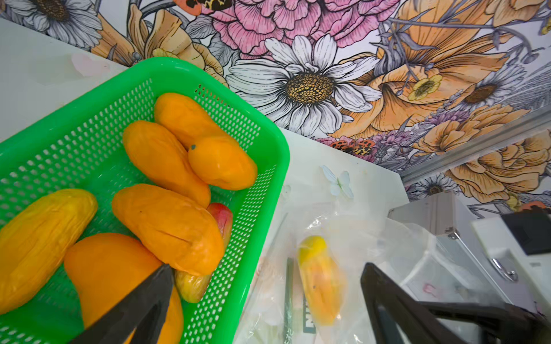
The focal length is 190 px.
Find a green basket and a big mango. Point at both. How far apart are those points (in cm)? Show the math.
Green basket: pixel (67, 152), depth ~ 21.5 cm
Big mango: pixel (175, 227), depth ~ 20.4 cm
Difference in the image plane ~ 14.5 cm
Depth difference = 21.5 - 20.4 = 1.1 cm
Straight-line distance = sqrt(difference in the image plane**2 + depth difference**2) = sqrt(14.5**2 + 1.1**2) = 14.5 cm
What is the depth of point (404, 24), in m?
0.322
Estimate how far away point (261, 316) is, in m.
0.298
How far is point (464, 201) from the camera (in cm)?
60.6
